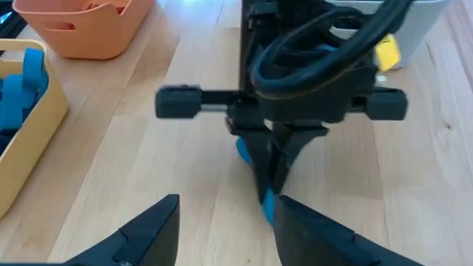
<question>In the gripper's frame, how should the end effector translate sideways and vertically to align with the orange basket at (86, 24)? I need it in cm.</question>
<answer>14.4 centimeters to the left, 9.0 centimeters up</answer>
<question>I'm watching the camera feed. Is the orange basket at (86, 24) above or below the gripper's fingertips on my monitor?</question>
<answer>above</answer>
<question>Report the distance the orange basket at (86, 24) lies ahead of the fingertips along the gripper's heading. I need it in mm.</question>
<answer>297 millimeters</answer>
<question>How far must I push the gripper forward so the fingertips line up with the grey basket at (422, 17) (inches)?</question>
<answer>7.9 inches</answer>
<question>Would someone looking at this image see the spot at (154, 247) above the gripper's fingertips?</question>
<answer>no</answer>
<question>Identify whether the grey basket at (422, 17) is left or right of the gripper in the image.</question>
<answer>right</answer>
